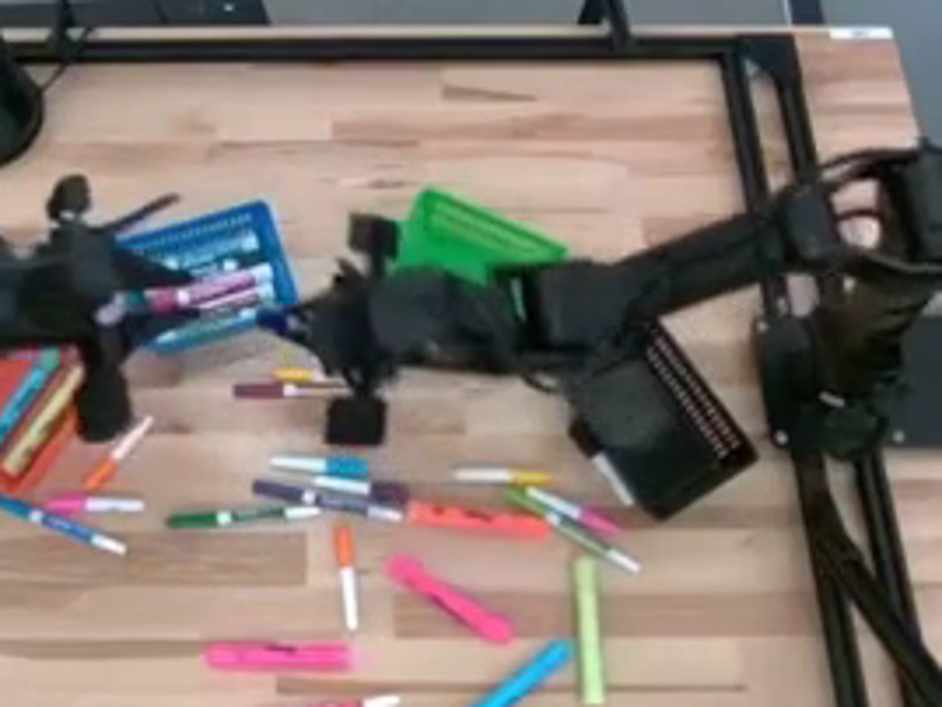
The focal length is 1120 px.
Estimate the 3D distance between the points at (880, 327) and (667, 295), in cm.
20.9
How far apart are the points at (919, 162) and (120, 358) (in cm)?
53.1
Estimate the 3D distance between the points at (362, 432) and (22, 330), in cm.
28.0
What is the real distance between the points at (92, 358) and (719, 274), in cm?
42.0
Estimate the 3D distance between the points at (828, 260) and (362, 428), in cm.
36.1
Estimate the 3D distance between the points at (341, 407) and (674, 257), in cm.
28.1
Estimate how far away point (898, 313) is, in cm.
79.9
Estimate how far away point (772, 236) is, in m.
0.694
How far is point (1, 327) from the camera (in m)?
0.737
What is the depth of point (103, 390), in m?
0.738
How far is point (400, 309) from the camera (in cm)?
77.2
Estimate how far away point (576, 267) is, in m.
0.789
